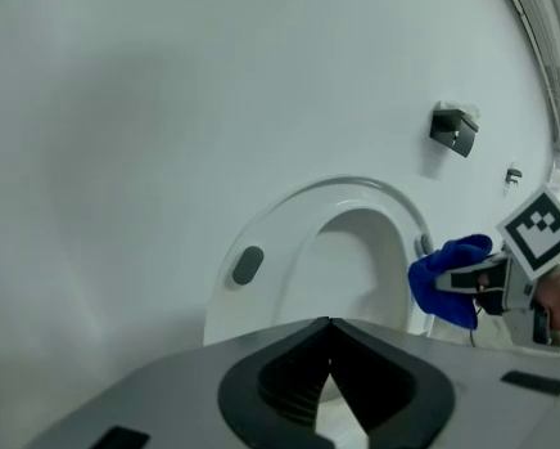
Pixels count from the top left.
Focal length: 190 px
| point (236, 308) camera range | 19.6cm |
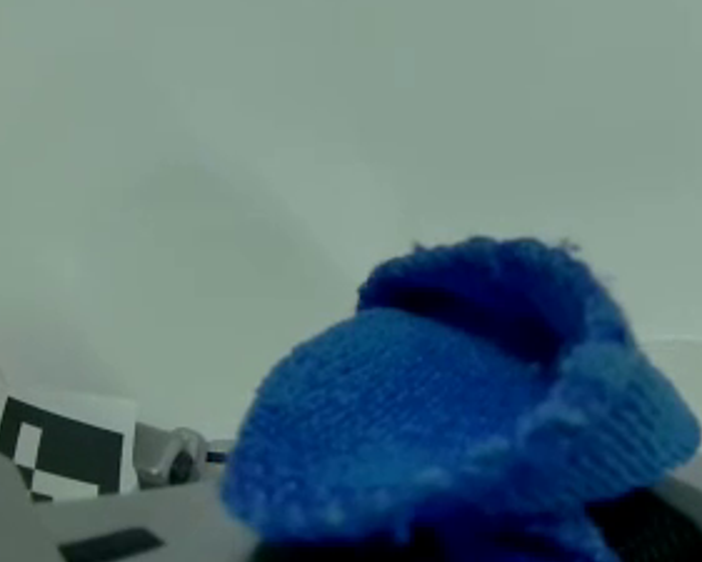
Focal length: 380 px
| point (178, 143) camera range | 62.0cm |
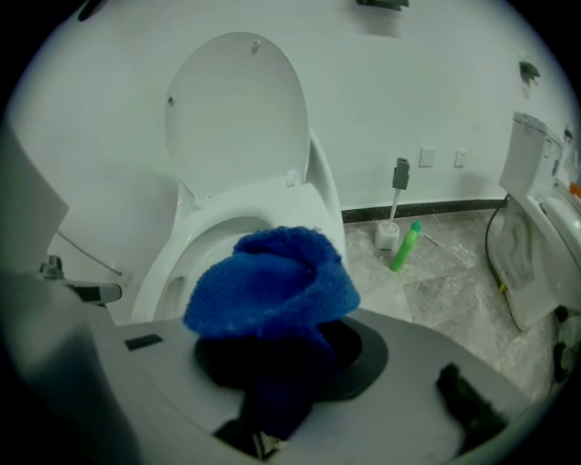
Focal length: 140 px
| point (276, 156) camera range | 26.4cm |
